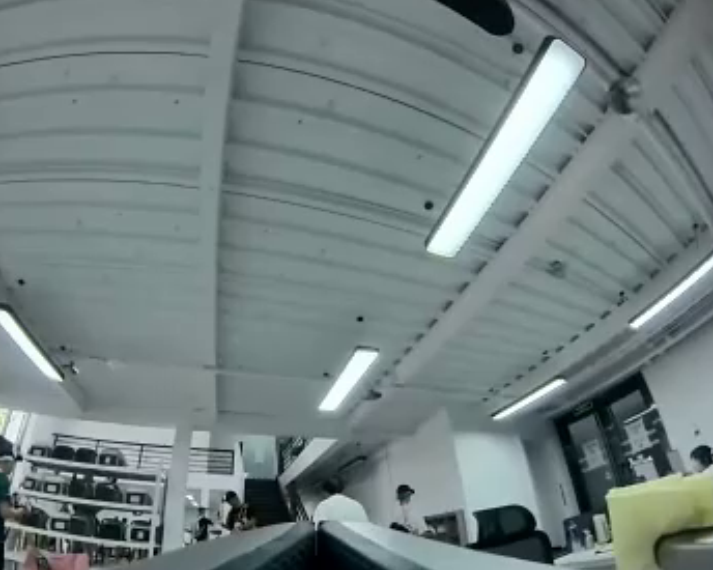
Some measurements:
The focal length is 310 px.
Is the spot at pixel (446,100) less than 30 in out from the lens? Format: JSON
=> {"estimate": false}
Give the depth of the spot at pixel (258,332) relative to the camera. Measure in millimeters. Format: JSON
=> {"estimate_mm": 2723}
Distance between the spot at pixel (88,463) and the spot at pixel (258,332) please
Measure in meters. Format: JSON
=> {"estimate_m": 2.630}
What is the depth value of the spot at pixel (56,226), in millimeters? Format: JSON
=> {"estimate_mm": 1597}
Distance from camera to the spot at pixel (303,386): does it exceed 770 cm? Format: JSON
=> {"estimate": false}
